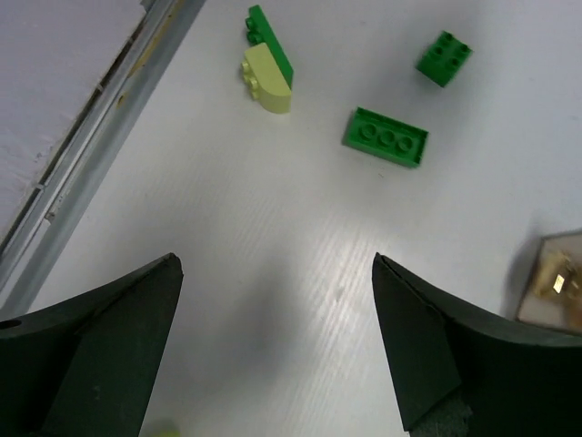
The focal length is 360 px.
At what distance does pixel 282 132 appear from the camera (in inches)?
11.76

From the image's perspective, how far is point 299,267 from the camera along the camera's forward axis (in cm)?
28.3

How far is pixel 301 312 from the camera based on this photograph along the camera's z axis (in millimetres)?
278

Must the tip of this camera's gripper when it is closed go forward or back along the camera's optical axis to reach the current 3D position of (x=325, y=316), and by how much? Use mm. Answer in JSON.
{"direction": "forward", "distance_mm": 129}

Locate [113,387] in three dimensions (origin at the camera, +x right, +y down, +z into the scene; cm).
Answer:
(-4.7, 4.3, 9.3)

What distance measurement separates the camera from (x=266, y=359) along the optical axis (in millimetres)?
271

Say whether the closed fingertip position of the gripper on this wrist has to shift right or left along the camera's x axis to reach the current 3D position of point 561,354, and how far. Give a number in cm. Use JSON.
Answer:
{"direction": "right", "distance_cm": 4.2}

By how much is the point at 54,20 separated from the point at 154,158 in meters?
0.146

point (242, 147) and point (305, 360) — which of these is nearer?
point (305, 360)

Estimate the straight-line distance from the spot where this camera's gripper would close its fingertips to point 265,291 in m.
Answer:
0.135

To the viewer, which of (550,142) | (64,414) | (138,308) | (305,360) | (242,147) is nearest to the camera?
(64,414)

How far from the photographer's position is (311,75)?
308 millimetres

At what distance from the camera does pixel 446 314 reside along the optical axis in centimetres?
8.5

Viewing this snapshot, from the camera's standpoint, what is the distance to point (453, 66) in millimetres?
293

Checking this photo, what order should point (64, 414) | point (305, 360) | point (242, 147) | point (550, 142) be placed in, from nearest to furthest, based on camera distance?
1. point (64, 414)
2. point (305, 360)
3. point (242, 147)
4. point (550, 142)

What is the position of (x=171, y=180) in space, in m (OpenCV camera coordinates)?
(-0.097, -0.035, 0.286)

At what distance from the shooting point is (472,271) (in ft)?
0.960

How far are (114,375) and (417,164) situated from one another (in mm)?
262

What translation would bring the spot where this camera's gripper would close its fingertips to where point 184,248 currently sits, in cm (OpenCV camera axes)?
(-7.8, 0.3, 12.9)

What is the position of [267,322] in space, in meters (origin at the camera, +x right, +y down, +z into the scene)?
(-0.018, 0.076, 0.275)

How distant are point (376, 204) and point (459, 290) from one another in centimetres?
9.8

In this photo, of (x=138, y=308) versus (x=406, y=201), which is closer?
(x=138, y=308)

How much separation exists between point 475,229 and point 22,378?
312mm

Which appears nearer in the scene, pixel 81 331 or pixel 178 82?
pixel 81 331

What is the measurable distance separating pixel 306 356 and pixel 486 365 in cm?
22.5

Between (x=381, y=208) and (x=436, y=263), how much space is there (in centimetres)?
6.3

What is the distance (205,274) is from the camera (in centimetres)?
27.7
